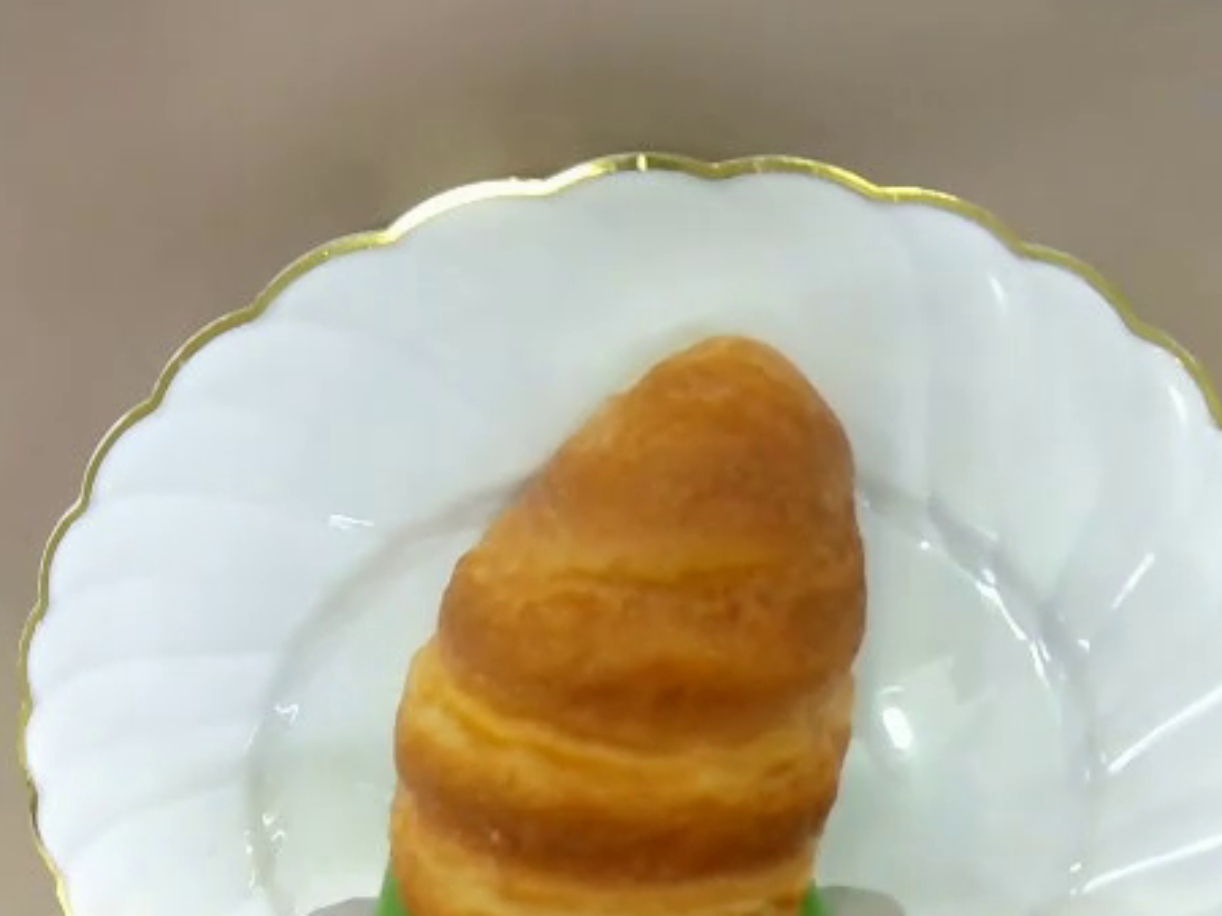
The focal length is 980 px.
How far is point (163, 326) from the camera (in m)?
0.131
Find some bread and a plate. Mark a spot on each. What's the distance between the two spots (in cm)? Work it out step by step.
Bread: at (621, 716), depth ≈ 10.3 cm
Plate: at (1074, 768), depth ≈ 13.9 cm
Offset in the image plane ≈ 7.8 cm
Depth offset = 13.9 - 10.3 = 3.6 cm
Total distance = √(offset in the image plane² + depth offset²) = √(7.8² + 3.6²) = 8.6 cm
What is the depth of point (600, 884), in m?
0.105
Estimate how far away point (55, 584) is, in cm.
13.4
